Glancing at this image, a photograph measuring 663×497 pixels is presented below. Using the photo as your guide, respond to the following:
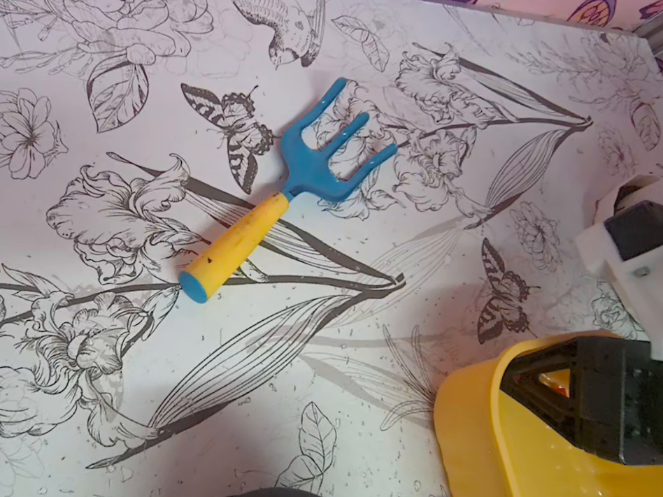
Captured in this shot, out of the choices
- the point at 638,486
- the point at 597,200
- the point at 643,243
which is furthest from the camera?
the point at 597,200

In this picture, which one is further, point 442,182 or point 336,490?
point 442,182

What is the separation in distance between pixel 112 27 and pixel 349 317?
0.280 meters

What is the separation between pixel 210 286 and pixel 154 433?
93 mm

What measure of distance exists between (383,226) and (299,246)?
0.084m

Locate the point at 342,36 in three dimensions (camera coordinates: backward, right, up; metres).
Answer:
(-0.471, 0.005, 0.187)

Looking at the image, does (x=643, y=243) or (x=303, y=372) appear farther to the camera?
(x=643, y=243)

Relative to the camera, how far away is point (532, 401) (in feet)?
1.275

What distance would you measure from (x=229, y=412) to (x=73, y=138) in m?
0.207

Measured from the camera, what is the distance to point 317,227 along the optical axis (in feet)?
1.267

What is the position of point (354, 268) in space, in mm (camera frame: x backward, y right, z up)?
(-392, 14, -15)

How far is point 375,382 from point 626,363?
0.461 ft

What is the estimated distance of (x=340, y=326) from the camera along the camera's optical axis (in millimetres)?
368

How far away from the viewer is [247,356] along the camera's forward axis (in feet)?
1.049

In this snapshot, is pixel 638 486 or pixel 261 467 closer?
pixel 261 467

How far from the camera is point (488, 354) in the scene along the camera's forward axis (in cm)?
43.7

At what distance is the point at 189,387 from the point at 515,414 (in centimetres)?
26.7

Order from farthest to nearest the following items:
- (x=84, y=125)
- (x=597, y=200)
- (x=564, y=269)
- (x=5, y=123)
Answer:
(x=597, y=200) > (x=564, y=269) > (x=84, y=125) > (x=5, y=123)

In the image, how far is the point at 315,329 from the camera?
356mm

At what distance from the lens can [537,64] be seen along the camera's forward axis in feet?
2.016

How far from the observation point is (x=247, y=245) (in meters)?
0.326

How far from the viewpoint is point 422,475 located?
0.367 metres

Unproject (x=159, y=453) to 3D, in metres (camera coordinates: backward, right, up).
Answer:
(-0.268, -0.104, -0.118)
